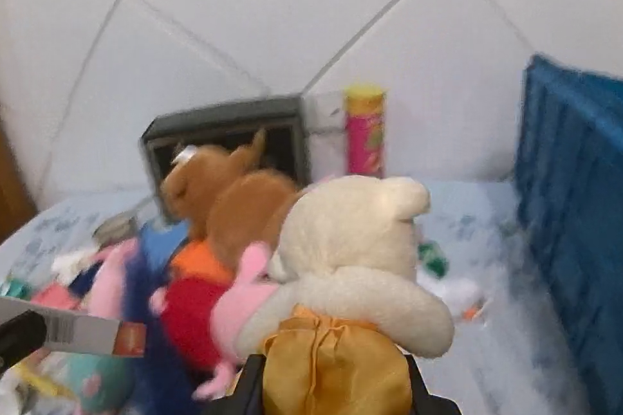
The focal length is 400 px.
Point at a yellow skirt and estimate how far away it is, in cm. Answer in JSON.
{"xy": [333, 375], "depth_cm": 9.6}
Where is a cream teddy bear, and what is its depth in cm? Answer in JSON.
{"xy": [347, 300], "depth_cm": 10.8}
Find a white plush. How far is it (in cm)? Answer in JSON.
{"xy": [344, 259], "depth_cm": 11.5}
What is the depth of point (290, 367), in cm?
9.7
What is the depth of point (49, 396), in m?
0.412
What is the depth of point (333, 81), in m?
0.676
